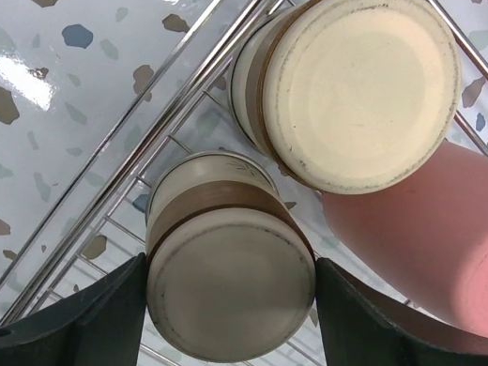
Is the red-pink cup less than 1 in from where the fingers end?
No.
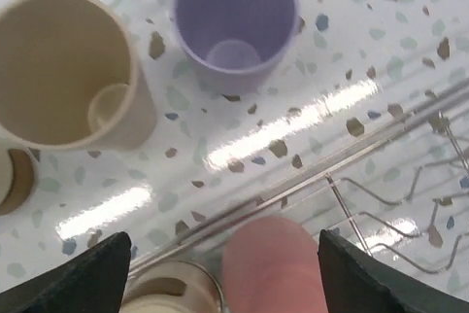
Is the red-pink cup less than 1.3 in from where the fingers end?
No.
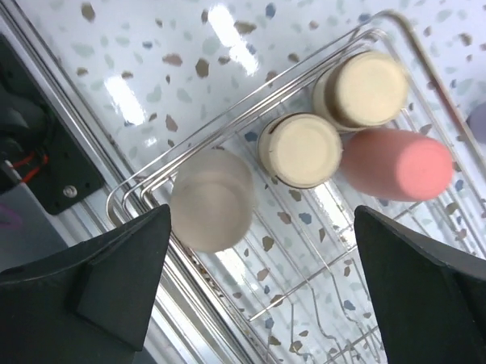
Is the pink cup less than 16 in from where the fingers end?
Yes.
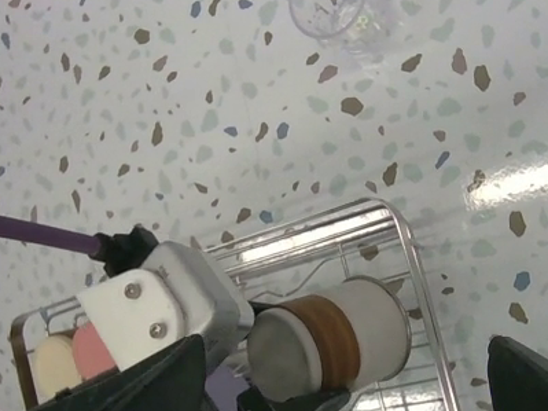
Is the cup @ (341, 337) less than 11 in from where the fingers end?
Yes.
